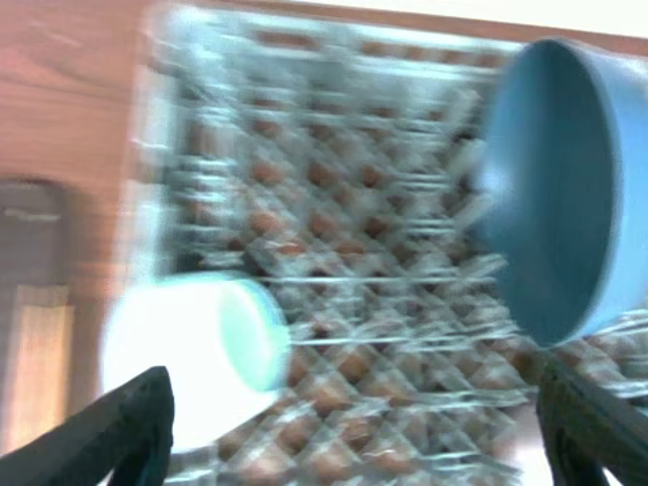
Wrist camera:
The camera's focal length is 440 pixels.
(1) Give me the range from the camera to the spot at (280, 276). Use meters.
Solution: It's roughly 0.401 meters from the lens.
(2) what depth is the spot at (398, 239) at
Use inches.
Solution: That's 16.7 inches.
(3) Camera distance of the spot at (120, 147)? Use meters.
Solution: That's 0.436 meters.
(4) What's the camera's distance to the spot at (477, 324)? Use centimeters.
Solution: Close to 41.0 centimeters.
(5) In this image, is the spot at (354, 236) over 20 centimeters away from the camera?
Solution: yes
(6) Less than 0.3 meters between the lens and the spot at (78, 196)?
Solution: no
